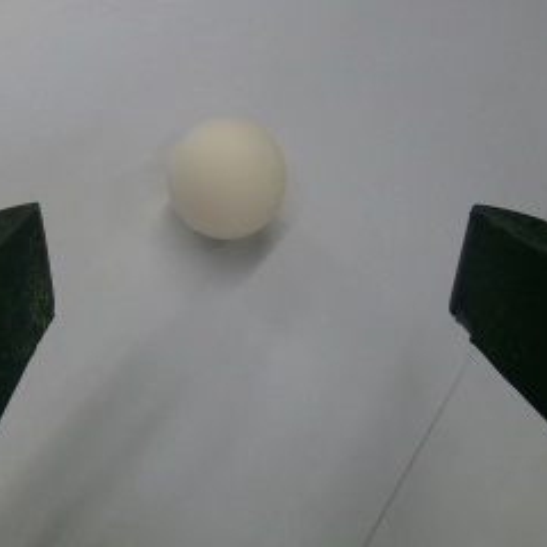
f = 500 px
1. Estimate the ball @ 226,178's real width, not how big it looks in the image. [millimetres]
About 38 mm.
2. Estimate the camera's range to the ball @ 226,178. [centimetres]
The camera is 14.9 cm from the ball @ 226,178.
